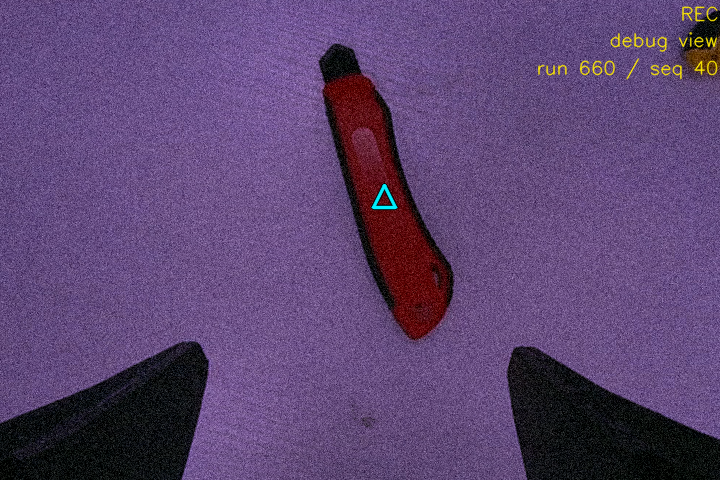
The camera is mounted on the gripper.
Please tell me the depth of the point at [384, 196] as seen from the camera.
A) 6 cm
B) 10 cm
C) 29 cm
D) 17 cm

C

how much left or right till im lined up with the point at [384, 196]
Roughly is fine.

1 cm to the right

